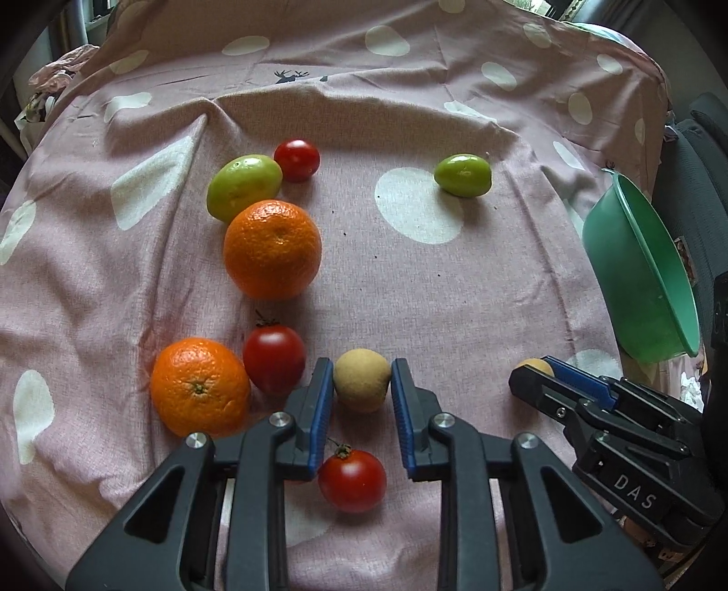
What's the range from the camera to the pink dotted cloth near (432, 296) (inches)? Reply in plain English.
The pink dotted cloth near (432, 296) sits 6.2 in from the camera.
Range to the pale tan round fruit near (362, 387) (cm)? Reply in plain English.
The distance from the camera to the pale tan round fruit near (362, 387) is 10.7 cm.
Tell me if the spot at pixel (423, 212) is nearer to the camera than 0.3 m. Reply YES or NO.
YES
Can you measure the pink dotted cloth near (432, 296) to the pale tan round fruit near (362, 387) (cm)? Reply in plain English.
The actual distance between the pink dotted cloth near (432, 296) and the pale tan round fruit near (362, 387) is close to 7.4 cm.
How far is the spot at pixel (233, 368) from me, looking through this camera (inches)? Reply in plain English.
Relative to the camera, the spot at pixel (233, 368) sits at a depth of 3.7 in.
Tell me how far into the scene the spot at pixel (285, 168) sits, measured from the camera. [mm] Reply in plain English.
The z-distance from the camera to the spot at pixel (285, 168) is 155 mm.
